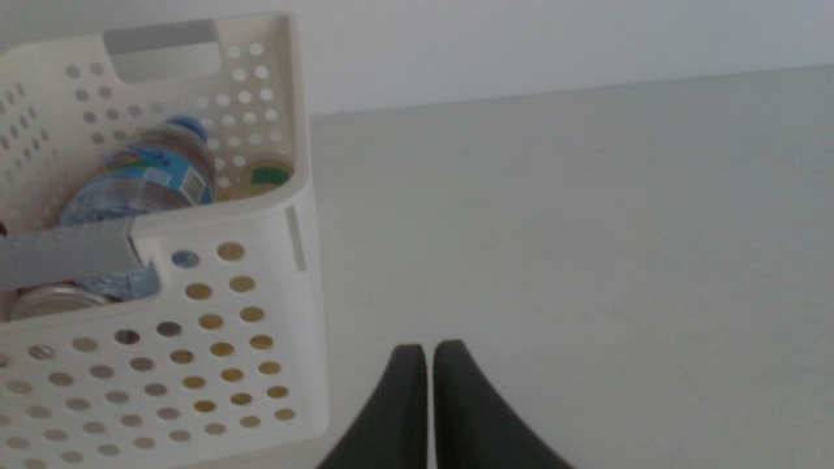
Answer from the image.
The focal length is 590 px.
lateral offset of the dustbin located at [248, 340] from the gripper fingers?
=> Left 0.072m
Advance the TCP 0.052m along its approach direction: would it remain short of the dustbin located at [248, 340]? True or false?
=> True
